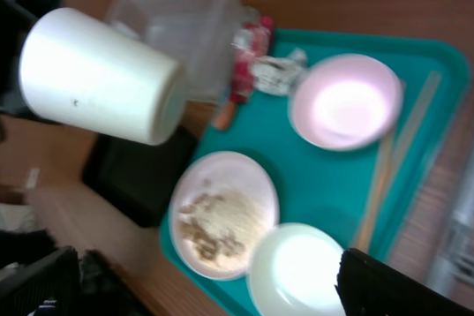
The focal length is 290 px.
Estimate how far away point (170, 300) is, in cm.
45.6
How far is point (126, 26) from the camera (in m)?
0.657
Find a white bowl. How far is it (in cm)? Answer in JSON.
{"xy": [347, 98], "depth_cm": 36.6}
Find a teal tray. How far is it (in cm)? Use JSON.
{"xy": [321, 177], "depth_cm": 37.1}
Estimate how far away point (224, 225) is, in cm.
42.1
